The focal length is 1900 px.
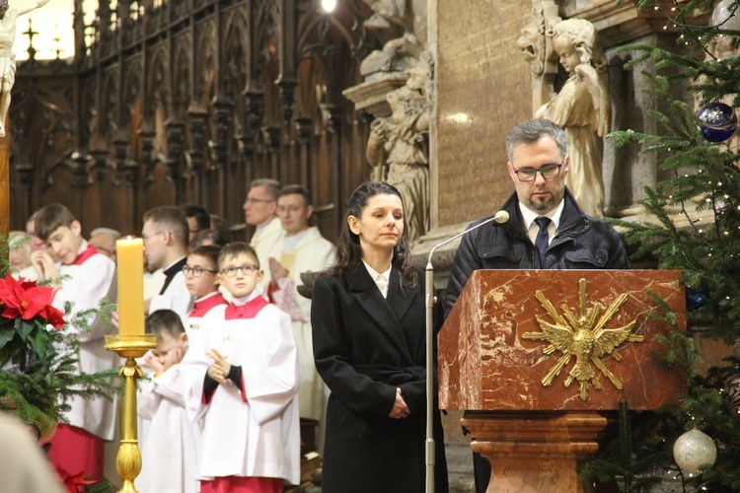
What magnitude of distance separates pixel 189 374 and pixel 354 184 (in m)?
7.03

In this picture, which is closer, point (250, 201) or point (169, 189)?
point (250, 201)

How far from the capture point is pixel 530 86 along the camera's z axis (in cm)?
1013

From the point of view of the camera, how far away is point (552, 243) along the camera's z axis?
236 inches

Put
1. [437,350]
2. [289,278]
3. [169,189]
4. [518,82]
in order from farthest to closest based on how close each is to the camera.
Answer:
1. [169,189]
2. [289,278]
3. [518,82]
4. [437,350]

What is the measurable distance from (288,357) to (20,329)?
3190 mm

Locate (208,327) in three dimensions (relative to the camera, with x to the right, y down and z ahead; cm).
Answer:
(-86, 43, 1013)

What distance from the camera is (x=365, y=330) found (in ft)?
21.3

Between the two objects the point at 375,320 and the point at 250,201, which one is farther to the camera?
the point at 250,201

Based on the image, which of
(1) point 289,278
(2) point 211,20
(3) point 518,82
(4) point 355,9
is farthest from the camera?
(2) point 211,20

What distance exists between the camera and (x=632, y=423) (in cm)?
566

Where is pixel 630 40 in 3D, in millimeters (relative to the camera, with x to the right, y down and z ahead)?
(1270, -1001, 9267)

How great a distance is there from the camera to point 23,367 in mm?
6928

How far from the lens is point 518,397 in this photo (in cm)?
505

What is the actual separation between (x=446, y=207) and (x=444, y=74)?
82cm

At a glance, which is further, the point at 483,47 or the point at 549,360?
the point at 483,47

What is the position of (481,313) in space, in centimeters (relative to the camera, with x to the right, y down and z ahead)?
(30, 18, 506)

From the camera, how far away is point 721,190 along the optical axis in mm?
5738

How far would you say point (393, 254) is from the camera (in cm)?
677

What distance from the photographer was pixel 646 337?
5224 millimetres

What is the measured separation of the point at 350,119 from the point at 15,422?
14859 millimetres

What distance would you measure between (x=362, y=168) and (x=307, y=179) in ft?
4.70

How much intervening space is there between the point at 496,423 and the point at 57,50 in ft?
64.9
